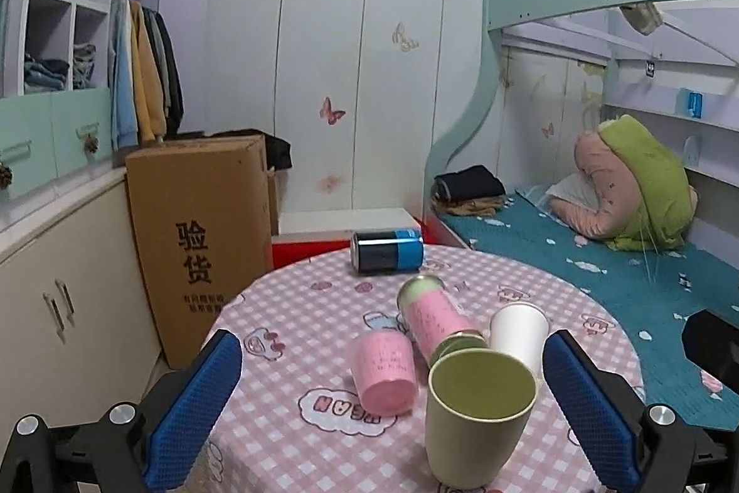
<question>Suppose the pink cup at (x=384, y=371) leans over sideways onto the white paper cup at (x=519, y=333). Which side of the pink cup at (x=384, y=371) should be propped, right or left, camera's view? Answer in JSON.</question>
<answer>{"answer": "right"}</answer>
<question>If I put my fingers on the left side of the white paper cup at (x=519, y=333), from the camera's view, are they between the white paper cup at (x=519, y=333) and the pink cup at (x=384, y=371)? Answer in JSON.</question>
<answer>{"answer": "yes"}</answer>
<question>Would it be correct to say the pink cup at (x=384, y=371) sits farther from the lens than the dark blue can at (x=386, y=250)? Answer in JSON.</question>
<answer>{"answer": "no"}</answer>
